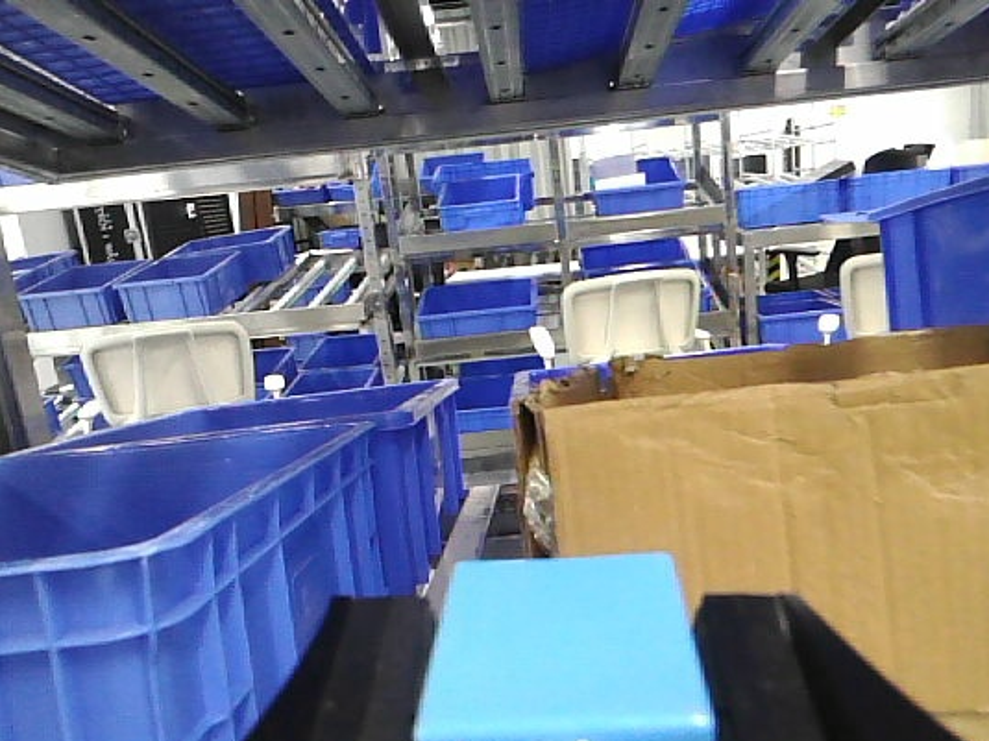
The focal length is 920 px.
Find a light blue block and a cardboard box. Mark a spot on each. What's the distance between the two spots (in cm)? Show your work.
Light blue block: at (566, 730), depth: about 8.7 cm
Cardboard box: at (943, 485), depth: about 39.2 cm
Offset in the image plane: about 16.1 cm
Depth offset = 39.2 - 8.7 = 30.5 cm
Distance = sqrt(offset in the image plane^2 + depth offset^2) = sqrt(16.1^2 + 30.5^2) = 34.5 cm
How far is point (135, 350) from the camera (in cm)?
216.4
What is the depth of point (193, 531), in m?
0.332
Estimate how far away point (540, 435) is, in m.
0.421
